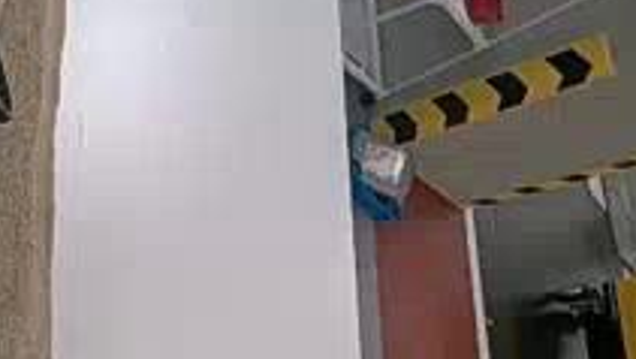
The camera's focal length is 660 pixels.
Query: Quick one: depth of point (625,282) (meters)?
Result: 3.71
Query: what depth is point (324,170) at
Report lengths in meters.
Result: 0.45
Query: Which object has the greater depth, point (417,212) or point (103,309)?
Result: point (417,212)
